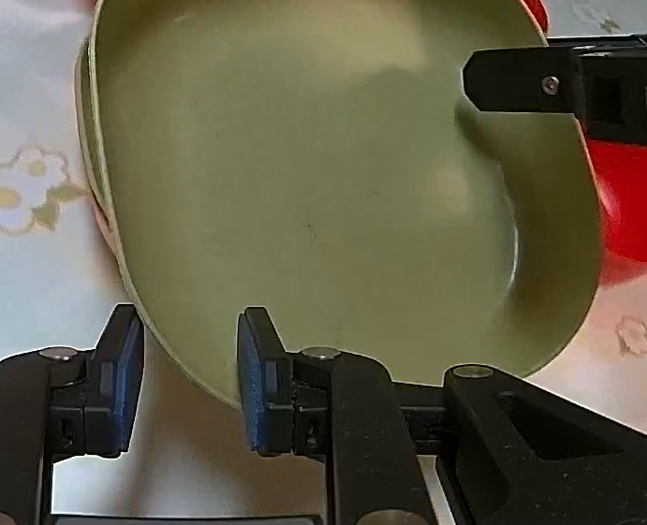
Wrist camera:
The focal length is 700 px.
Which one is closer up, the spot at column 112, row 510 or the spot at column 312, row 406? the spot at column 312, row 406
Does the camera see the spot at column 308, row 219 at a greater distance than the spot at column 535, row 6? nope
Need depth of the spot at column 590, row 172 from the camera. 19.1 cm
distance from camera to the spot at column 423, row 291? 20.0 cm
